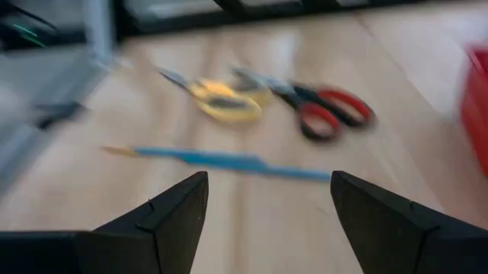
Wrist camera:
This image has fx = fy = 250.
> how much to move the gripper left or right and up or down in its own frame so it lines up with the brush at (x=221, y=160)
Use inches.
1.3 in left; 1.7 in down
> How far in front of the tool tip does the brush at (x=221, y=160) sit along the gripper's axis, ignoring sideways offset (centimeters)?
11.1 cm
